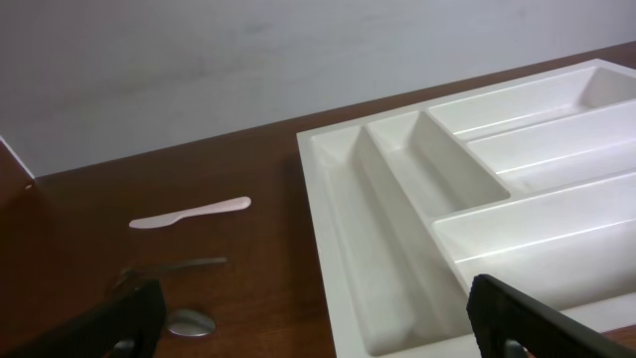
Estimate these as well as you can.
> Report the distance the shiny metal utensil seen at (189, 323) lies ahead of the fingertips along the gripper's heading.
About 12.6 cm, forward only.
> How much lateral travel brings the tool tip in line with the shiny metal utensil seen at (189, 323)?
Best guess: 11.3 cm left.
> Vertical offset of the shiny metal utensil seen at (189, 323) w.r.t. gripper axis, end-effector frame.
Nudge it 16.5 cm down.
